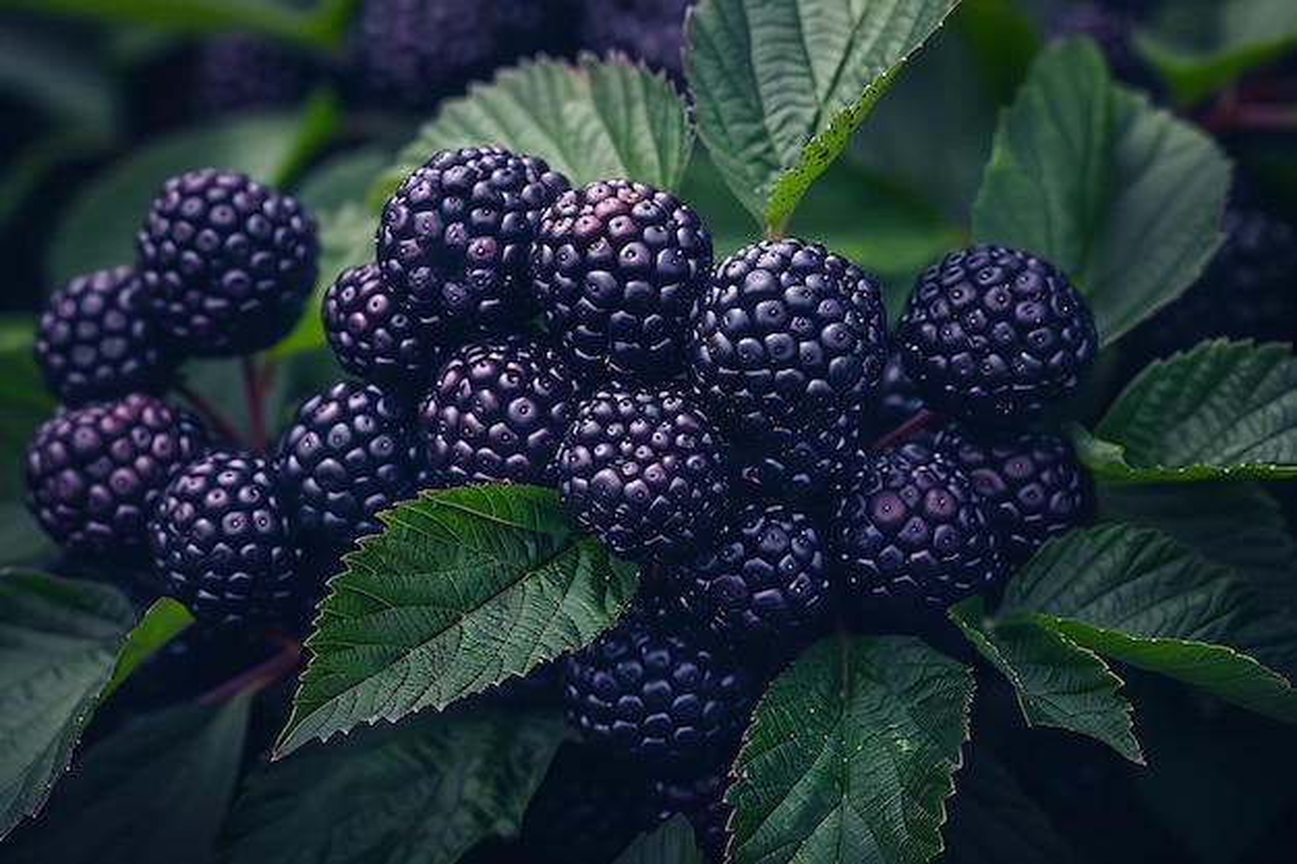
Prompt: Give me the range from the camera to the blackberry seen at (620, 278). (Unit: cm) Leave out the unit.
Response: 19.7

Prompt: What's the grasp width for the broad green leaf seen at (452, 606), in cm? Leave out the unit.
Response: 2.2

Prompt: I'd like to know the width of the blackberry seen at (620, 278). (Unit: cm) Leave out the unit.
Response: 1.9

Prompt: Figure out the length of the cluster of blackberry seen at (583, 419). (Unit: cm) Leave out the unit.
Response: 11.8

